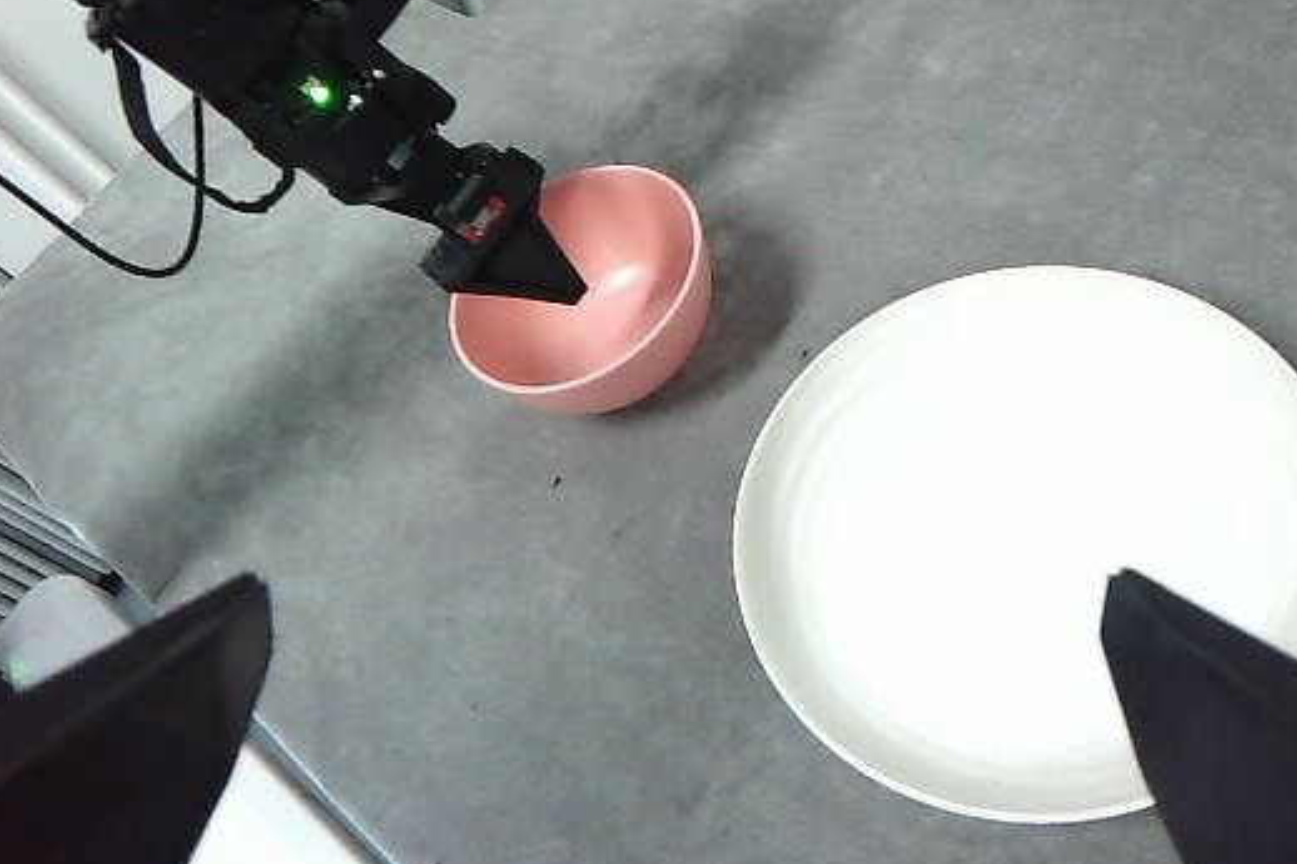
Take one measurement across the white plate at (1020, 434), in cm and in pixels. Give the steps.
Actual size ≈ 20.0 cm
Edge pixels: (807, 723), (1268, 349)
Size in pixels = √((1268 − 807)² + (723 − 349)²) = 594 px
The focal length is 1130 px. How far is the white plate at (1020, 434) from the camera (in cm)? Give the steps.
Distance = focal length × actual size / size in pixels = 1130 × 20.0 / 594 = 38.0 cm
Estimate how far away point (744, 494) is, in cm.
42.8
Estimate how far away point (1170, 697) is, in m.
0.11
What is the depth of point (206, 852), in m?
0.46
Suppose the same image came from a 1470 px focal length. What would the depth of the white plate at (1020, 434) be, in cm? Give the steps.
Distance = focal length × actual size / size in pixels = 1470 × 20.0 / 594 = 49.5 cm
